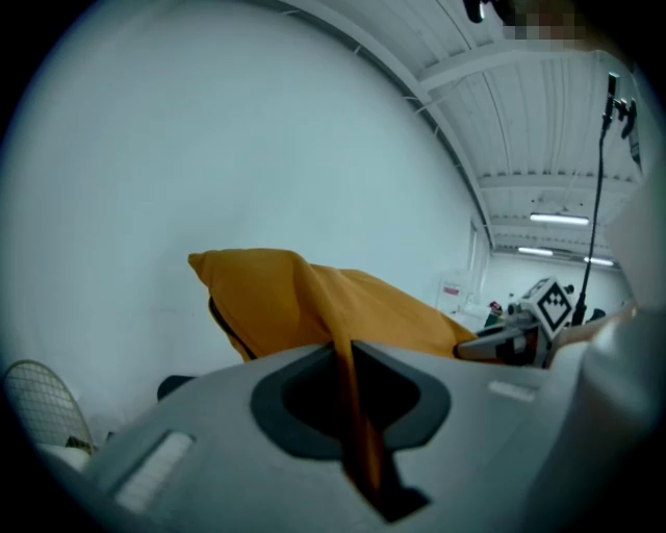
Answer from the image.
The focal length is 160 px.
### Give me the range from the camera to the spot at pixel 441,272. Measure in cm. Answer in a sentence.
The camera sees the spot at pixel 441,272 at a depth of 165.7 cm.

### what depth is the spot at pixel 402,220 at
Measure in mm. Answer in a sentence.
The range from the camera to the spot at pixel 402,220 is 1090 mm.

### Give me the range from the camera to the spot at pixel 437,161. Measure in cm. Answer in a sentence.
From the lens, the spot at pixel 437,161 is about 137.6 cm away.

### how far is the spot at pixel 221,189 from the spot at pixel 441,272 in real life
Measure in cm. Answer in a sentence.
The spot at pixel 441,272 and the spot at pixel 221,189 are 207.3 cm apart.

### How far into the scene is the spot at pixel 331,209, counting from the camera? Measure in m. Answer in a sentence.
Looking through the camera, the spot at pixel 331,209 is about 0.762 m away.

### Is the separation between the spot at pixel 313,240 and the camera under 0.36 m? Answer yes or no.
No

